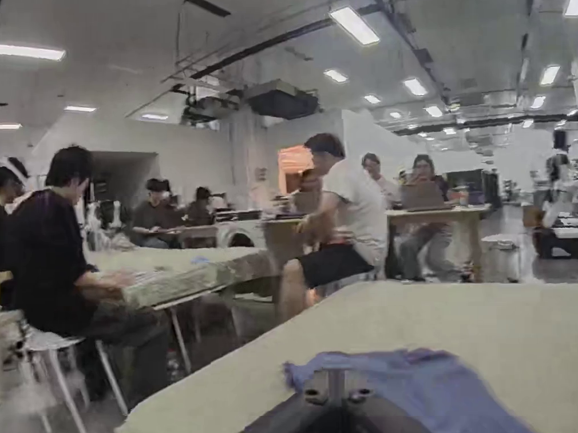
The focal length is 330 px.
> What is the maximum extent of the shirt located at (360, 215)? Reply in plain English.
The real-world length of the shirt located at (360, 215) comes to approximately 0.61 m.
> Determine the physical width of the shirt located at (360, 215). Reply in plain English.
From the image, the width of the shirt located at (360, 215) is estimated at 0.29 m.
